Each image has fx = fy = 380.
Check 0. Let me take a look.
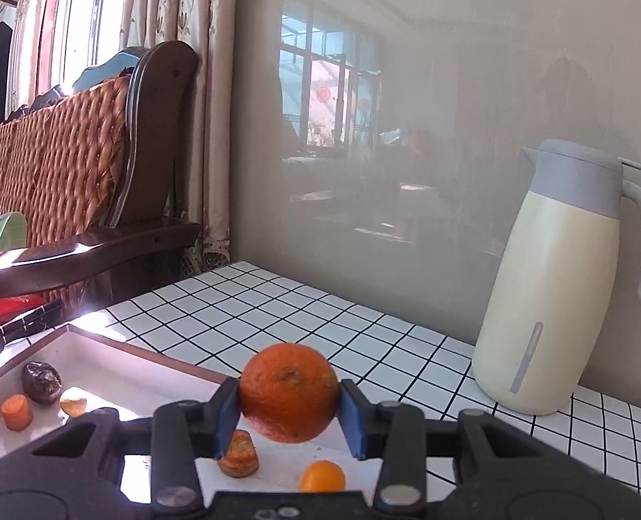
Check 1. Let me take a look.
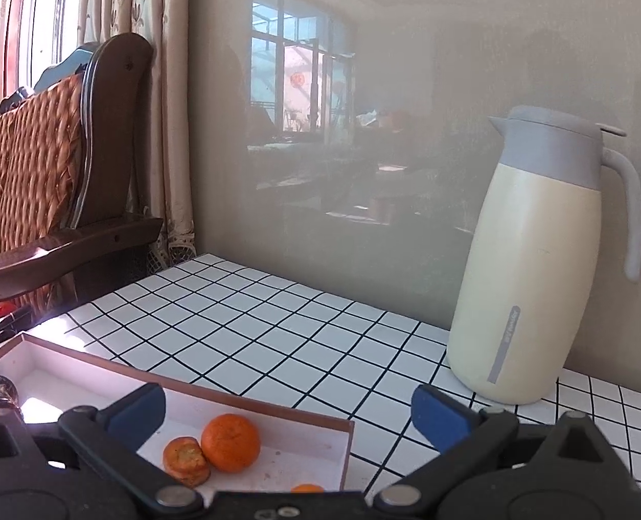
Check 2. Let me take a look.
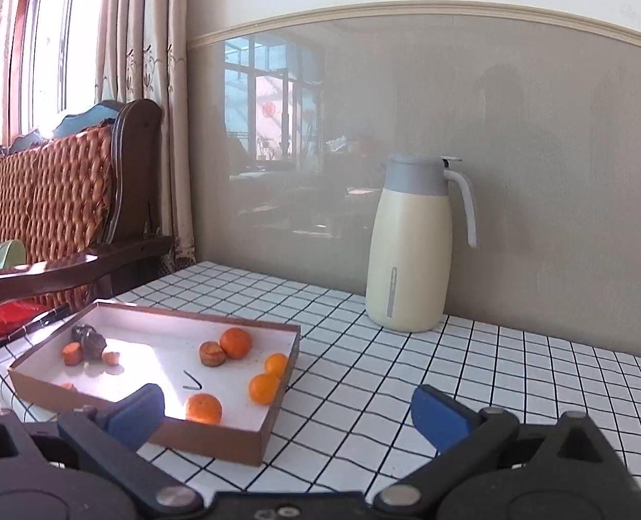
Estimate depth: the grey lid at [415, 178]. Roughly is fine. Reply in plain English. The estimated depth of the grey lid at [415, 178] from the camera is 53 cm.
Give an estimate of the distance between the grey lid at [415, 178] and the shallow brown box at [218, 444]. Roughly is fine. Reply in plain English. The Euclidean distance from the grey lid at [415, 178] to the shallow brown box at [218, 444] measures 43 cm.
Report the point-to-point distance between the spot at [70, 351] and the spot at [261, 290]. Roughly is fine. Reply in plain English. The distance from the spot at [70, 351] to the spot at [261, 290] is 38 cm.
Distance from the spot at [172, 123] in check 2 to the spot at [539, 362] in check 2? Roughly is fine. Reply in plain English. The spot at [539, 362] in check 2 and the spot at [172, 123] in check 2 sit about 88 cm from each other.
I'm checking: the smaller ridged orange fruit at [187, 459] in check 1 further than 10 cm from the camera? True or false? True
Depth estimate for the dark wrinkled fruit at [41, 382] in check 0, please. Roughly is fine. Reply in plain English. From where the picture was taken, the dark wrinkled fruit at [41, 382] in check 0 is about 26 cm away.
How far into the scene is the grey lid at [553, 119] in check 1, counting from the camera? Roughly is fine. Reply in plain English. The depth of the grey lid at [553, 119] in check 1 is 25 cm.
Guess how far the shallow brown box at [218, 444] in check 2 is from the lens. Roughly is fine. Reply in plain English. Looking through the camera, the shallow brown box at [218, 444] in check 2 is about 30 cm away.
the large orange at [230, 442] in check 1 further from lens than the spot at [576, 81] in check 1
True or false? False
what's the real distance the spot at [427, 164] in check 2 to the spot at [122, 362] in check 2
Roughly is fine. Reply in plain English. Going straight from the spot at [427, 164] in check 2 to the spot at [122, 362] in check 2 covers 50 cm.
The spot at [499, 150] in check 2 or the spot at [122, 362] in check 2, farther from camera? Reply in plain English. From the camera's viewpoint, the farther of the spot at [499, 150] in check 2 and the spot at [122, 362] in check 2 is the spot at [499, 150] in check 2.
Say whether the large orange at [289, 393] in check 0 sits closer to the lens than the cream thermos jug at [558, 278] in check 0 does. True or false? True
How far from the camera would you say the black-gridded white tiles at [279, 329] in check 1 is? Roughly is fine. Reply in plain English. The z-distance from the camera to the black-gridded white tiles at [279, 329] in check 1 is 43 cm.
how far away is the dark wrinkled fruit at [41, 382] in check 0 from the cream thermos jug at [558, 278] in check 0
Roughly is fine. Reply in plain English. The estimated distance from the dark wrinkled fruit at [41, 382] in check 0 to the cream thermos jug at [558, 278] in check 0 is 47 cm.
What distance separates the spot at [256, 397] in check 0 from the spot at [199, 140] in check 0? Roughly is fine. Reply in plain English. The estimated distance from the spot at [199, 140] in check 0 to the spot at [256, 397] in check 0 is 62 cm.
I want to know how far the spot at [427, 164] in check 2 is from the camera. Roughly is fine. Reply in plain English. In camera coordinates, the spot at [427, 164] in check 2 has a depth of 52 cm.
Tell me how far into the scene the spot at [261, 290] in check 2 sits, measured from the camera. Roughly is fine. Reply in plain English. Relative to the camera, the spot at [261, 290] in check 2 sits at a depth of 73 cm.
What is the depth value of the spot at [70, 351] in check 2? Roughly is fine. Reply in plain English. The spot at [70, 351] in check 2 lies at roughly 42 cm from the camera.
